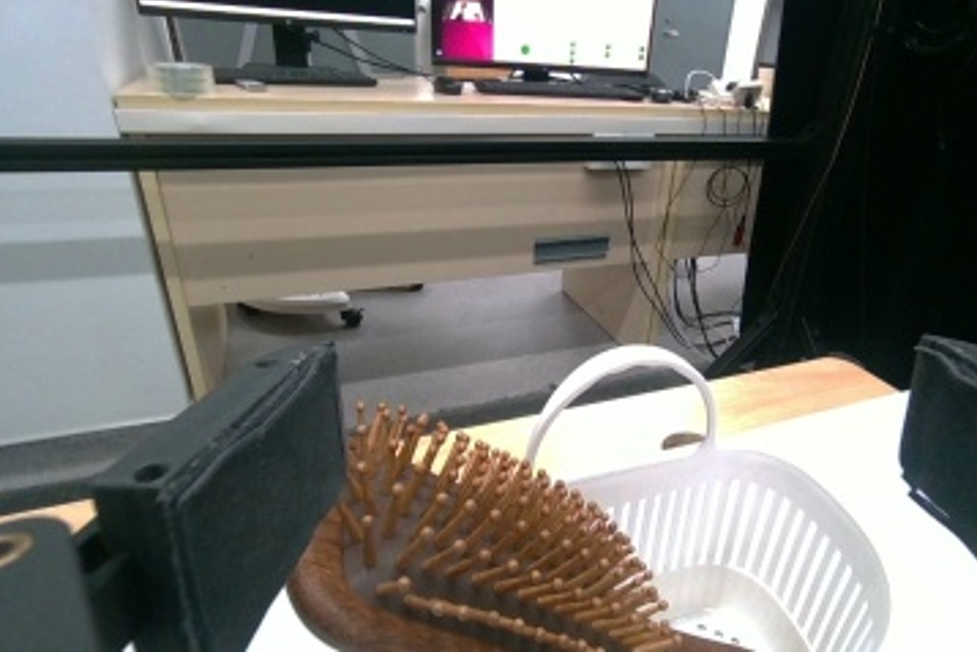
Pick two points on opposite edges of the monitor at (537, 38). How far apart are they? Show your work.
Actual size ≈ 62.5 cm
Opposite edges: (429, 38), (650, 38)
Apparent size = 650 − 429 = 221 px
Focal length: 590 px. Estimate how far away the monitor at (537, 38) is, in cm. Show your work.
Depth = focal length × actual size ÷ apparent size = 590 × 62.5 ÷ 221 = 166.9 cm
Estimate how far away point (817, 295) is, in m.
1.425
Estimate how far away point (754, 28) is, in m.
4.743
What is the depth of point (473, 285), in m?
2.225
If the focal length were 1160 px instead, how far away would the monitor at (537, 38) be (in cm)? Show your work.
Depth = focal length × actual size ÷ apparent size = 1160 × 62.5 ÷ 221 = 328.1 cm
